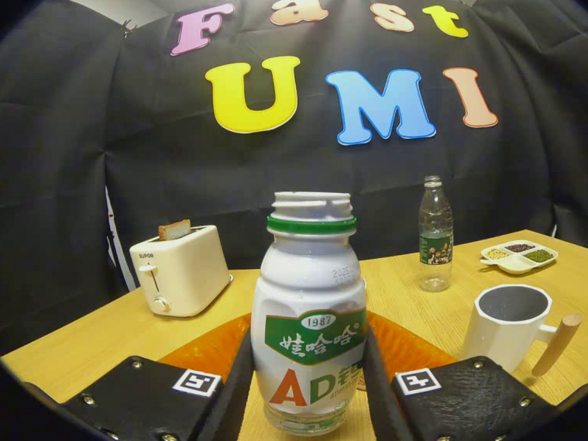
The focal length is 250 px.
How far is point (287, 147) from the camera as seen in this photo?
759 millimetres

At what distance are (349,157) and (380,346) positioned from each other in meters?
0.73

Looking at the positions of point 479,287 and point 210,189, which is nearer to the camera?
point 479,287

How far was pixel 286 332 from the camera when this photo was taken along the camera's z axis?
0.308 ft

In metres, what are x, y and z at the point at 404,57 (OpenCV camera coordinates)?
(0.401, -0.699, 0.695)

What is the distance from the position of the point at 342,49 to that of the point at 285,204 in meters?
0.94

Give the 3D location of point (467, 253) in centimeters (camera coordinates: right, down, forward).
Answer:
(38.7, 8.8, 47.2)

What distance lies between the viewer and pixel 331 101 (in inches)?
28.96

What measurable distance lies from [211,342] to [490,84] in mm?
1243

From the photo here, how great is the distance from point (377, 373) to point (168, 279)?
0.38m

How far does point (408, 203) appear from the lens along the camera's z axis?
0.77m

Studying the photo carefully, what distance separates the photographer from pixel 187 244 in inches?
16.22

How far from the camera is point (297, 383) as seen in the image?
0.09 metres

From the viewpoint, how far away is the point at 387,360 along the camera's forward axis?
0.09 metres

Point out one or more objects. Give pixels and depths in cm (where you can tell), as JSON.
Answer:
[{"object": "cup", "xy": [511, 323], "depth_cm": 10.8}, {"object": "bench", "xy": [584, 288]}, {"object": "bottle", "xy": [310, 311], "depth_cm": 9.2}]

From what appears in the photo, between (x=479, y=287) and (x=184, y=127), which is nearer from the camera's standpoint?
(x=479, y=287)

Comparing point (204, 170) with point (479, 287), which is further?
point (204, 170)

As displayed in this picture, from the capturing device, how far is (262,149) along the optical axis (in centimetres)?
76.0
